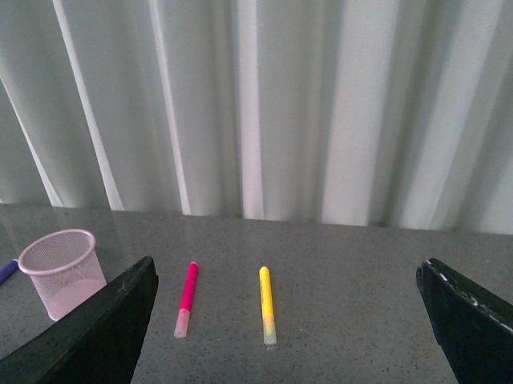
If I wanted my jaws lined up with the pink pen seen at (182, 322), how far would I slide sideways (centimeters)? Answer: 10.9 to the left
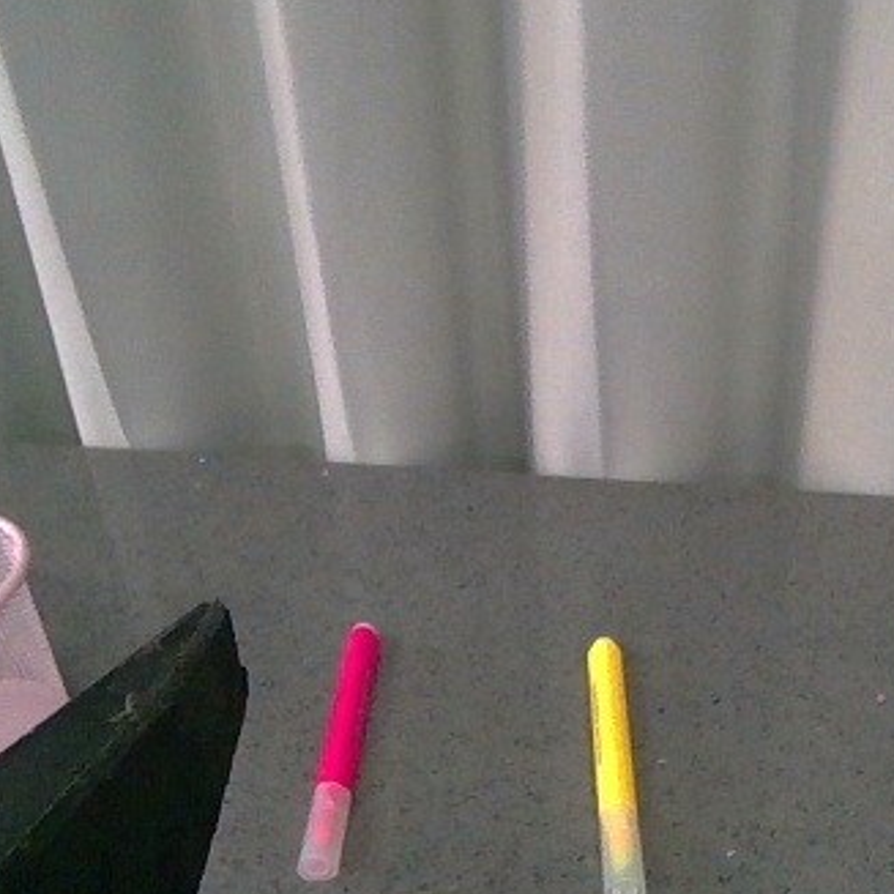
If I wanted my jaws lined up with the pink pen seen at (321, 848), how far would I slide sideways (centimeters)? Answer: 11.0 to the left
